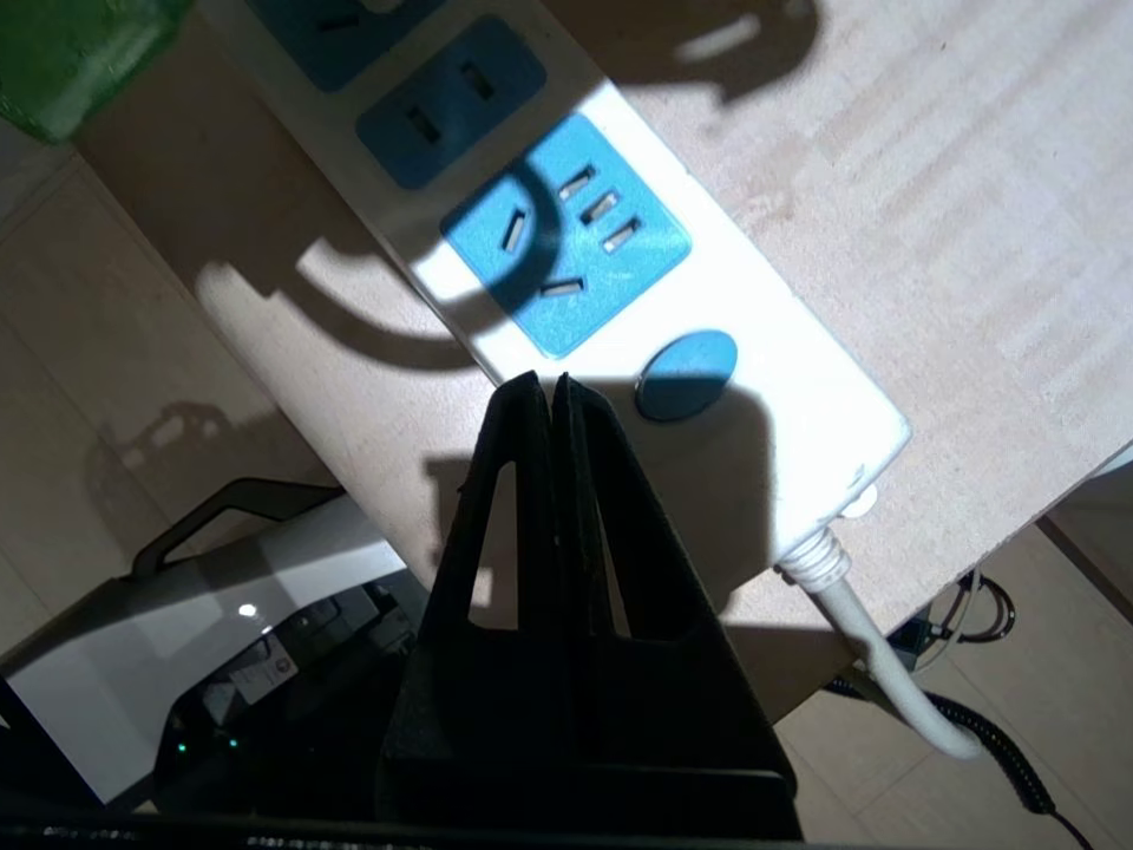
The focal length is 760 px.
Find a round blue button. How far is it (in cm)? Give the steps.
Position in the image: (687, 357)
Edges: (636, 405), (737, 348)
Apparent span = sqrt((737 - 636)^2 + (405 - 348)^2) = 116 px
True span ≈ 2.0 cm
Distance from the camera = focal length * true span / apparent span = 760 * 2.0 / 116 = 13.1 cm
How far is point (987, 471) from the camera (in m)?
0.15
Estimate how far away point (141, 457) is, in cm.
101.8
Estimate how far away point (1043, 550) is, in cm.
88.8
